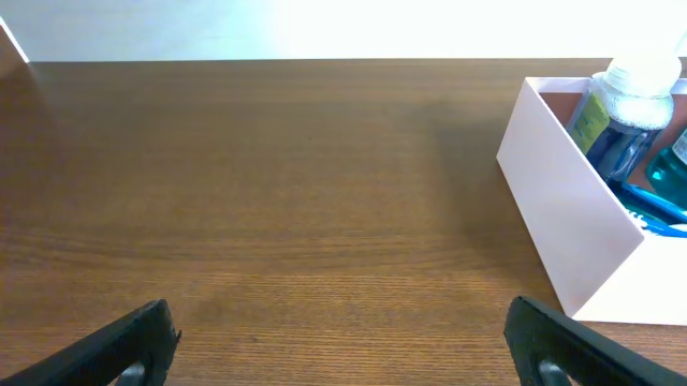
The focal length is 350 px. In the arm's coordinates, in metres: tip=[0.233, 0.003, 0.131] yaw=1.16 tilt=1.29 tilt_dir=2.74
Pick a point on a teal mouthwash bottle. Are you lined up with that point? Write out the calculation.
Teal mouthwash bottle: pixel (667, 171)
Where the gripper would land if it went straight down: below the picture
Error right in the picture ≈ 0.307 m
Error up in the picture ≈ 0.213 m
Picture right, in the arm's axes = (cos(yaw), sin(yaw)) = (cos(1.16), sin(1.16)) = (0.399, 0.917)
Picture up, in the arm's axes = (-sin(yaw), cos(yaw)) = (-0.917, 0.399)
Move = error right * picture right + error up * picture up = 0.307 * (0.399, 0.917) + 0.213 * (-0.917, 0.399) = (-0.073, 0.367) m
New position = tip + move = (0.233, 0.003) + (-0.073, 0.367) = (0.160, 0.370) m
Distance to move = sqrt((-0.073)^2 + 0.367^2) = 0.374 m
Lined up (within 0.02 m)? 0.374 >= 0.02, so no
